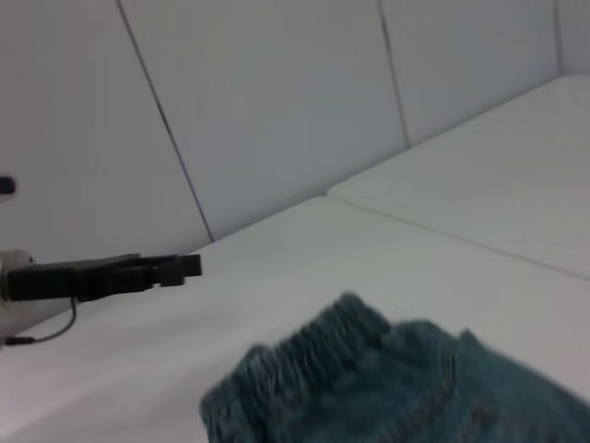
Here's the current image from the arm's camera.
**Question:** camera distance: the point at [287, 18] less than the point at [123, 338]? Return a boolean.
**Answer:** False

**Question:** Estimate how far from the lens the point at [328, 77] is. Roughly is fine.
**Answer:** 0.90 meters

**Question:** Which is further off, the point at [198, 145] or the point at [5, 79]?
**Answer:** The point at [198, 145]

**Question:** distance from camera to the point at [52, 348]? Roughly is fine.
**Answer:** 0.70 meters

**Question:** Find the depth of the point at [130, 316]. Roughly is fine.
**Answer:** 0.72 meters

